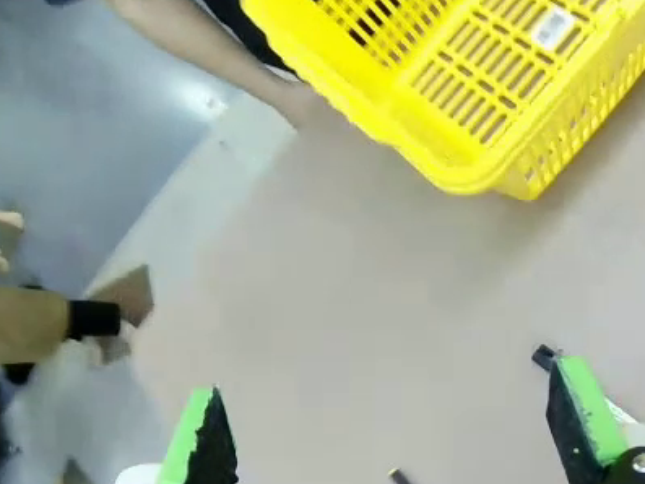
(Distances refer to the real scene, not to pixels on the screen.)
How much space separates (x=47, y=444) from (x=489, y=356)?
2.191 metres

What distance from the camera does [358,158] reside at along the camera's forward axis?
1.903 ft

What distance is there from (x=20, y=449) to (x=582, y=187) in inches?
99.67

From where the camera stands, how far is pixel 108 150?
231.8cm

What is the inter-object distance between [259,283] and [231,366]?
0.310 ft

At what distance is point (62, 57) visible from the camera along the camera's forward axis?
2.731 m

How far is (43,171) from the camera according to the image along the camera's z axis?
101.47 inches

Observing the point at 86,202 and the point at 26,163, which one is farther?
the point at 26,163

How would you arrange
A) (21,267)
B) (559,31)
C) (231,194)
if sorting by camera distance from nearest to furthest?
(559,31), (231,194), (21,267)

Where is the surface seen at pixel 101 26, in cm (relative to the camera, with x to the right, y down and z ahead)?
(-108.5, -102.9, 259.0)

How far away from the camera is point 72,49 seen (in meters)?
2.696

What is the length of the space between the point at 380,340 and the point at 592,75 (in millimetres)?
307

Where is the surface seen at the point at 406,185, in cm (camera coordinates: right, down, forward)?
(7.9, -5.2, 54.6)

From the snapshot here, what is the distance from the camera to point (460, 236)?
509 millimetres

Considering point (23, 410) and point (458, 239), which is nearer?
point (458, 239)

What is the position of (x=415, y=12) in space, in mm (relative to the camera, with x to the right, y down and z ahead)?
(85, -213, 512)

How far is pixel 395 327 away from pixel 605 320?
0.186 m

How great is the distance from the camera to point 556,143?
38.8 cm

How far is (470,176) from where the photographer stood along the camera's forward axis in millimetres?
310

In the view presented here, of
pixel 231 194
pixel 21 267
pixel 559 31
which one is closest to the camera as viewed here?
pixel 559 31

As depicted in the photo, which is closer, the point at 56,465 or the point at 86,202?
the point at 56,465

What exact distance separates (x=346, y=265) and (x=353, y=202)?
6.3cm

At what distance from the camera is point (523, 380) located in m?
0.457
